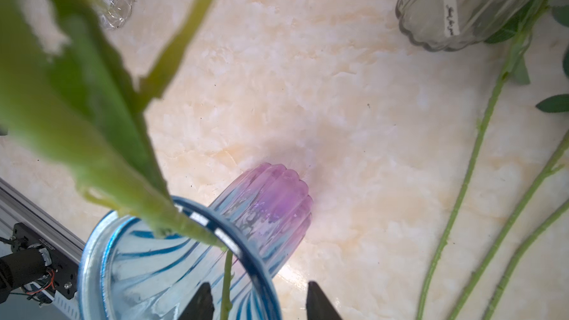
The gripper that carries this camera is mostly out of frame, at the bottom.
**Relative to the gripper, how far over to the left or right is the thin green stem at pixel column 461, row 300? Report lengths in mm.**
Right by 231 mm.

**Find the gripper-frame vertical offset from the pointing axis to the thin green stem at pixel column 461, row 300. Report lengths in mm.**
Down by 140 mm.

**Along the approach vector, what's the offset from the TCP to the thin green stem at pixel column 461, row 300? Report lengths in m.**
Approx. 0.099 m.

